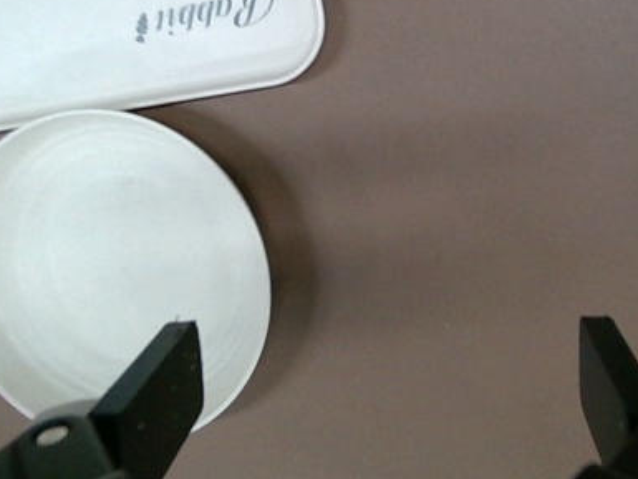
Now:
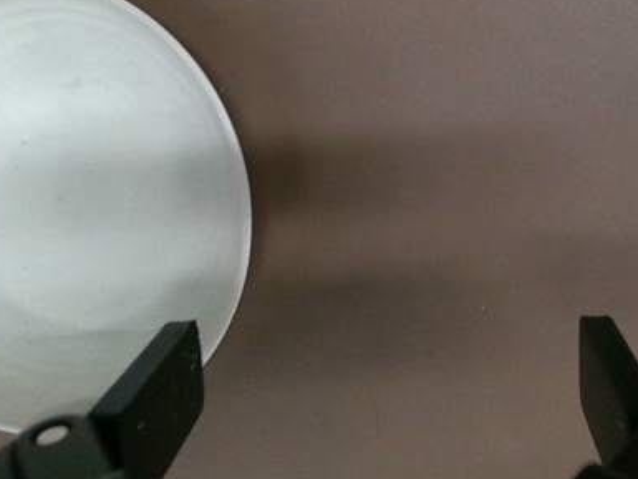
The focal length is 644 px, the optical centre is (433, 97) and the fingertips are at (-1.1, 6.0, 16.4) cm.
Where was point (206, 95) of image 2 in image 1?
[227, 186]
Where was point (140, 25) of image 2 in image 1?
[174, 142]
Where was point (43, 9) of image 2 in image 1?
[100, 130]
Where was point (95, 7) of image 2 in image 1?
[138, 128]
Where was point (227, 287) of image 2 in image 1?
[254, 329]
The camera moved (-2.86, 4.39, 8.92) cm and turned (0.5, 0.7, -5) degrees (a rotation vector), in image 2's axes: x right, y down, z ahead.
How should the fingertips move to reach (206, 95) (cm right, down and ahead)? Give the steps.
Same point in image 1: (227, 186)
Lens distortion: small
Corrected for the turn = (227, 186) rotated by (-0.5, -0.7, 5) degrees = (211, 173)
Parallax in y = 173 - 95 = 78 px
Pixels from centre = 173 - 97 = 76 px
Depth = (focal length · move down - pixels from centre · move ahead) / parallax = (644 · 4.39 - 76 · 8.92) / 78 = (2827.16 - 677.92) / 78 = 2149.24 / 78 = 27.6 cm
Right of the camera = (x - centre x) · depth / focal length = (206 - 433) · 27.6 / 644 = -9.7 cm
Down from the camera = (y - centre y) · depth / focal length = (95 - 97) · 27.6 / 644 = -0.1 cm
Offset = (right, down, depth) - fingertips = (-9.7, -0.1, 27.6) - (-1.1, 6.0, 16.4) = (-8.6, -6.1, 11.2) cm
Is that point where the fingertips would close? no
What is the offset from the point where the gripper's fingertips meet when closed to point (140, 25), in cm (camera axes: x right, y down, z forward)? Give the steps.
Same point in image 1: (174, 142)
Lens distortion: small
Corrected for the turn = (174, 142) rotated by (-0.5, -0.7, 5) degrees = (161, 125)
Parallax in y = 125 - 25 = 100 px
Pixels from centre = 125 - 97 = 28 px
Depth = (focal length · move down - pixels from centre · move ahead) / parallax = (644 · 4.39 - 28 · 8.92) / 100 = (2827.16 - 249.76) / 100 = 2577.4 / 100 = 25.8 cm
Right of the camera = (x - centre x) · depth / focal length = (140 - 433) · 25.8 / 644 = -11.7 cm
Down from the camera = (y - centre y) · depth / focal length = (25 - 97) · 25.8 / 644 = -2.9 cm
Offset = (right, down, depth) - fingertips = (-11.7, -2.9, 25.8) - (-1.1, 6.0, 16.4) = (-10.6, -8.9, 9.4) cm
Is that point where the fingertips would close? no
